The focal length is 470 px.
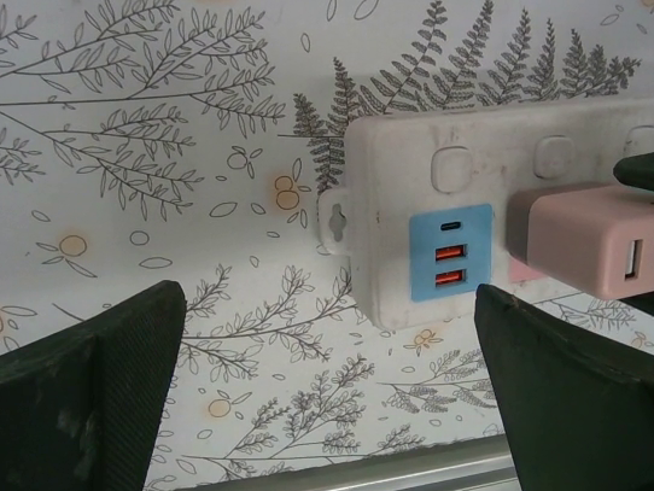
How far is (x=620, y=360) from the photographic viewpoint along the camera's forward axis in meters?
0.084

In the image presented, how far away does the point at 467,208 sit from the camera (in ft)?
0.560

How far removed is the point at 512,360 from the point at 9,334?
17.0cm

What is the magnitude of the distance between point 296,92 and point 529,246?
3.93 inches

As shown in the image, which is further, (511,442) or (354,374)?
(354,374)

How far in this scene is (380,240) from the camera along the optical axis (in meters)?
0.165

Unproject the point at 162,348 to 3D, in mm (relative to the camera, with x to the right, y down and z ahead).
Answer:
(-46, 28, 131)

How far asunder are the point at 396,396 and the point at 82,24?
0.197m

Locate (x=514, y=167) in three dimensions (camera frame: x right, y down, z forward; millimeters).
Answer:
(68, -29, 171)

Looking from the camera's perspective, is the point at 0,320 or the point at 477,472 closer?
the point at 0,320

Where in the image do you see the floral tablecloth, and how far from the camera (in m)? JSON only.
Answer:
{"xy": [123, 123], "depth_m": 0.159}

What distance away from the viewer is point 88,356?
92 millimetres

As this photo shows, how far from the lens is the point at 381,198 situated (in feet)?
0.526

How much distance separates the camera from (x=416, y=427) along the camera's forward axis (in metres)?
0.235

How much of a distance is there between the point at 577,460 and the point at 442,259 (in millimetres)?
95

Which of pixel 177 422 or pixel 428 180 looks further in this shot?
pixel 177 422

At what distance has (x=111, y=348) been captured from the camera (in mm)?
101

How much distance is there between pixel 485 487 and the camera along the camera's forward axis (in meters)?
0.263
